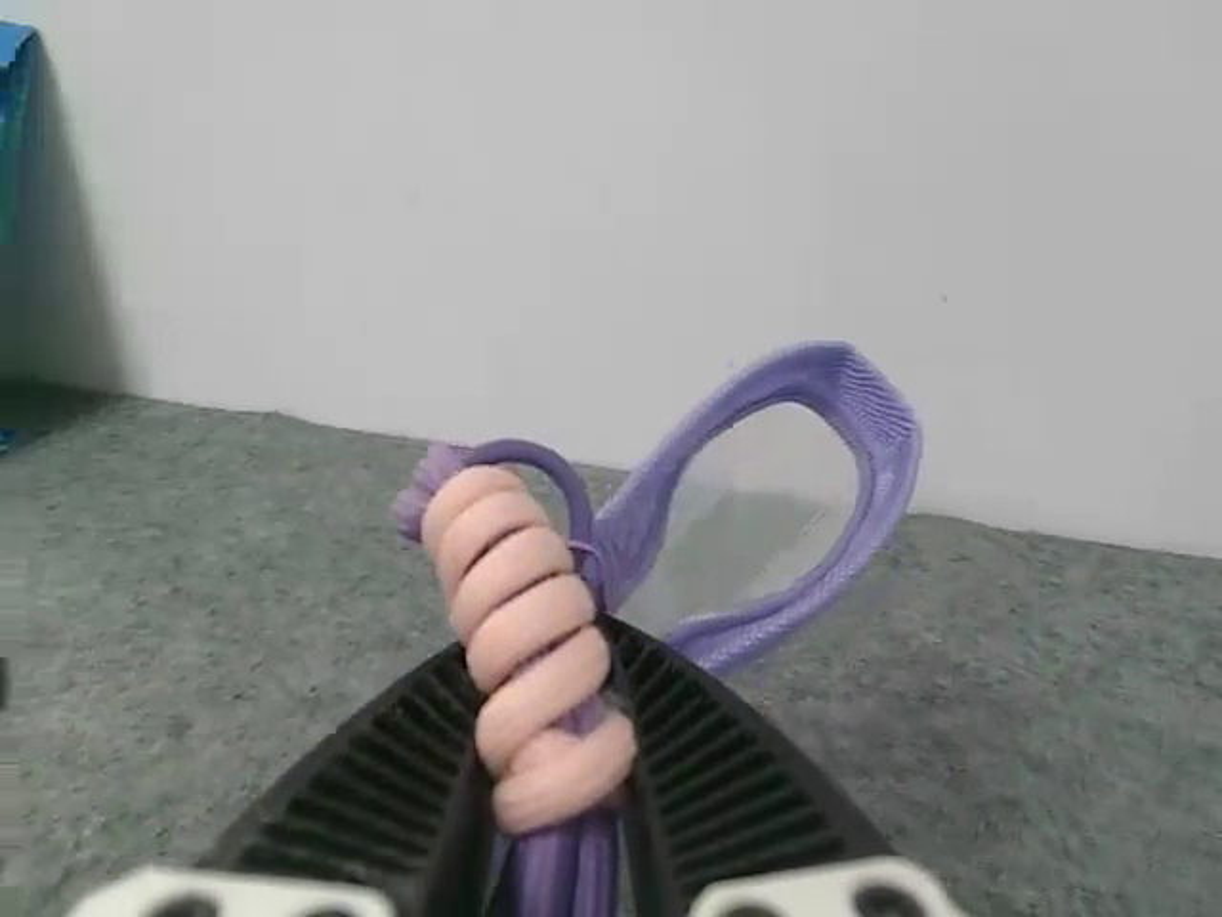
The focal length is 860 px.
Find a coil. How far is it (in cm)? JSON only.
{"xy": [535, 652], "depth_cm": 10.4}
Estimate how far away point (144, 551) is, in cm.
43.9
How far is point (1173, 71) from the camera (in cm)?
38.0
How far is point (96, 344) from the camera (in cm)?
57.1
